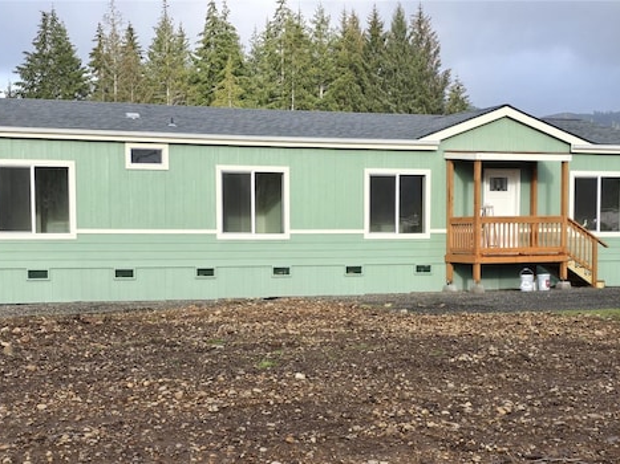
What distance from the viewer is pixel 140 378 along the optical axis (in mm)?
6166

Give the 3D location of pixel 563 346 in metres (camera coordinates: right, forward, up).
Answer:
(2.65, 7.50, -1.20)

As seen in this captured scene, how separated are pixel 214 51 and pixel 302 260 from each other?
32508mm

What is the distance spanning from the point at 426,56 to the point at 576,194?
36.5m

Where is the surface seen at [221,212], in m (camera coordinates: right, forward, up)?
(-1.66, 13.71, 0.36)

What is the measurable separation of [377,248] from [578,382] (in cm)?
853

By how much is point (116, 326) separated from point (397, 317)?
3.75 metres

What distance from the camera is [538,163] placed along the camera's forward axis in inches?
600

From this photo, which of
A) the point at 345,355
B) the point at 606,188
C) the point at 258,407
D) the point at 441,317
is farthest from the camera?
the point at 606,188

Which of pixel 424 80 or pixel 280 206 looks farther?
pixel 424 80

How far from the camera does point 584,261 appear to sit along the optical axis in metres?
14.8

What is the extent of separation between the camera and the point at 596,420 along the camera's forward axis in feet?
15.8

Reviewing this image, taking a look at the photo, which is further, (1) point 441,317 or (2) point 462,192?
(2) point 462,192

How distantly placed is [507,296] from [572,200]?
3.40m

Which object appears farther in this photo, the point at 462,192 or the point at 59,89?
the point at 59,89

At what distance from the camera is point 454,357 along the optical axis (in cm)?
691

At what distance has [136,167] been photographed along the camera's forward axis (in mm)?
13285

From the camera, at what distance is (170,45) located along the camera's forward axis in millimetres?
50966

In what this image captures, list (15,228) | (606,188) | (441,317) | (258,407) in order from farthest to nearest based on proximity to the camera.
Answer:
(606,188)
(15,228)
(441,317)
(258,407)

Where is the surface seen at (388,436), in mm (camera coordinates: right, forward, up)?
(488, 4509, -1277)

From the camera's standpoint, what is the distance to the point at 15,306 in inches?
487

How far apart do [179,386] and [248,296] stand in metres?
7.98

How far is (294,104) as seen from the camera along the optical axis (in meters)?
42.6
